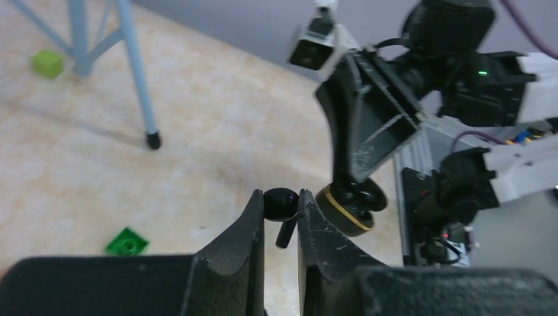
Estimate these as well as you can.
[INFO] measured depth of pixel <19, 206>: 35.0 cm
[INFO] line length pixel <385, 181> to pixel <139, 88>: 42.6 cm
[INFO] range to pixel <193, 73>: 56.0 cm
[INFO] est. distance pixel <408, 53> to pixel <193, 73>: 36.9 cm
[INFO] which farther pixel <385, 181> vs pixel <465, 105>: pixel <385, 181>
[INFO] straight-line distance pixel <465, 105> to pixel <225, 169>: 31.0 cm
